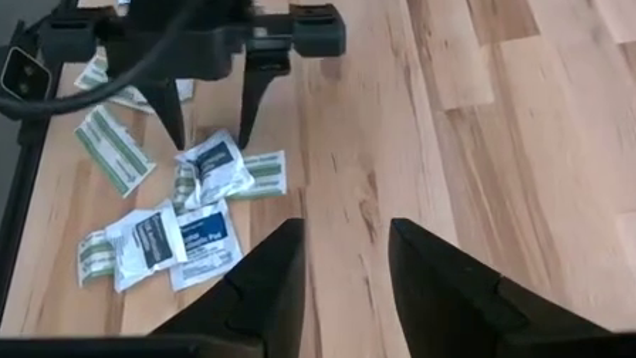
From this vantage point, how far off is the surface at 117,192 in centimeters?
around 34.3 centimeters

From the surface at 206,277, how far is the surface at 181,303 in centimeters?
around 2.3 centimeters

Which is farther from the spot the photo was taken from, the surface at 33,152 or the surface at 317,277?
the surface at 33,152

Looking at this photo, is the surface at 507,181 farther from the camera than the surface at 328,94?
no

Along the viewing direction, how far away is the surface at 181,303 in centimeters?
around 29.8 centimeters

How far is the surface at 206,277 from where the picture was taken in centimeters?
around 30.0 centimeters

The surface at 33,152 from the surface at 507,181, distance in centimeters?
around 36.6 centimeters

